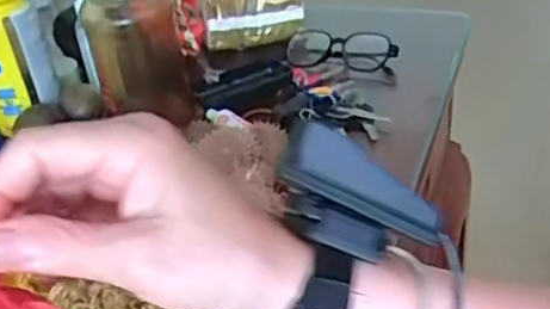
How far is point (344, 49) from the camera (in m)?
0.78
